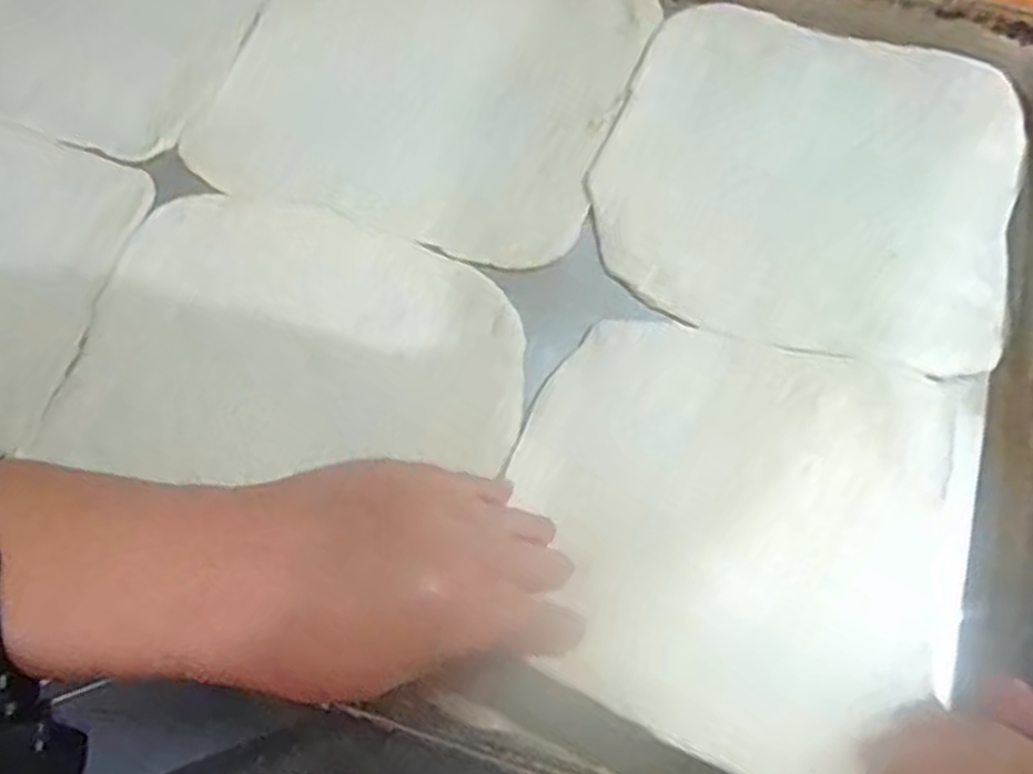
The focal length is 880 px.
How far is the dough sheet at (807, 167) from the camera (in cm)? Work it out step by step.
Edges: (587, 175), (1007, 270)
True span: about 20.1 cm
Apparent span = sqrt((1007 - 587)^2 + (270 - 175)^2) = 431 px
Depth = focal length * true span / apparent span = 880 * 20.1 / 431 = 41.0 cm
